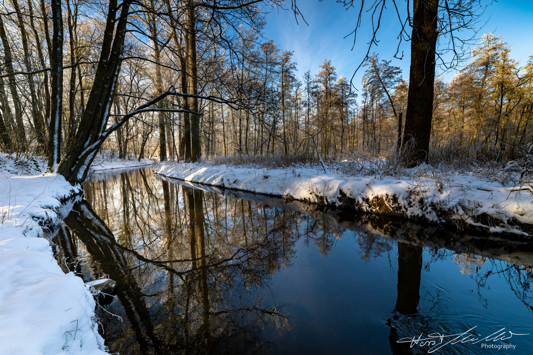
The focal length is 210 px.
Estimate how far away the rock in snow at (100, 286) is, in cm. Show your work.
Edges: (85, 285), (115, 282)
Actual size ≈ 29.7 cm
Size in the image = √((115 - 85)² + (285 - 282)²) = 30 px
Distance = focal length · actual size / size in the image = 210 · 29.7 / 30 = 207.9 cm
